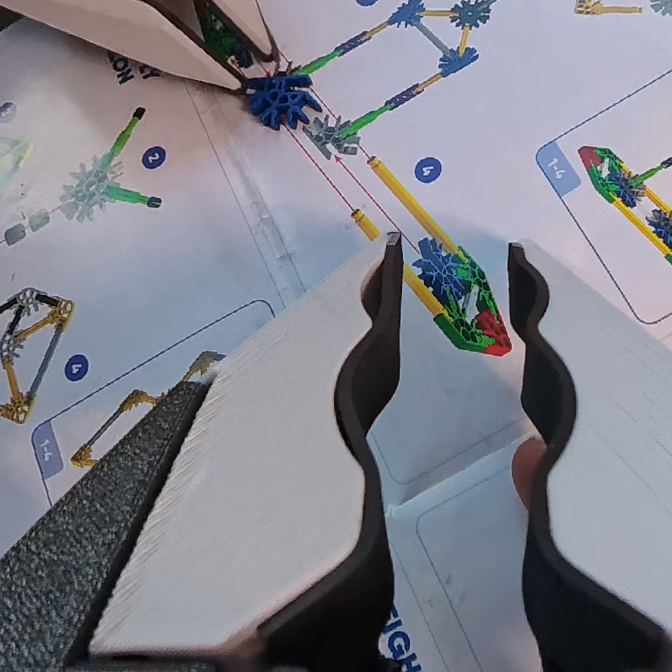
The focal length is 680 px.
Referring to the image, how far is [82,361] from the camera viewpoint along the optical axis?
193mm

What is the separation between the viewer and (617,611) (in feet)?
0.21

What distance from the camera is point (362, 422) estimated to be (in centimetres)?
10.4

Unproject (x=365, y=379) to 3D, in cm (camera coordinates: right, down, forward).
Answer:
(0.6, 0.7, 10.2)

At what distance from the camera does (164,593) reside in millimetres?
73

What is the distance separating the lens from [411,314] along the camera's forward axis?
162 mm

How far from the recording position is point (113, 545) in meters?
0.08

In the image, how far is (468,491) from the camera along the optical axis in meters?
0.15

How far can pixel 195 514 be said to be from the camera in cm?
8.1

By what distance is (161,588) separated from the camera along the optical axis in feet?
0.24
